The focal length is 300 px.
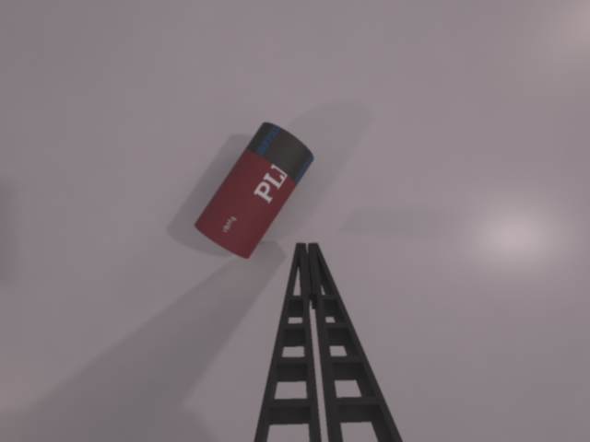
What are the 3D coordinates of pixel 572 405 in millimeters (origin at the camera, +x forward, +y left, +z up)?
(138, -127, -85)

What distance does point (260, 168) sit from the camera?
113 millimetres

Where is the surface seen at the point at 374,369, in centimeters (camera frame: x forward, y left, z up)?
(13.6, -3.6, -6.7)

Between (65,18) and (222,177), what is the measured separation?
10.3 cm

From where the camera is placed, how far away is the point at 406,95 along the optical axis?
143mm

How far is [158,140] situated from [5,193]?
71 millimetres

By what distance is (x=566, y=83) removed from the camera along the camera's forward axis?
5.72 inches

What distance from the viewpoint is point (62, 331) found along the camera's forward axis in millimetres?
133

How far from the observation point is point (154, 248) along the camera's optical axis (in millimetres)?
136

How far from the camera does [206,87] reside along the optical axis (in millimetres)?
140

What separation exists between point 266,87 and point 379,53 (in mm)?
56

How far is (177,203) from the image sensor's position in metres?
0.137

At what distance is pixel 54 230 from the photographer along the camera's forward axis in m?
0.135

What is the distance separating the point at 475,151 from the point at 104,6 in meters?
0.185
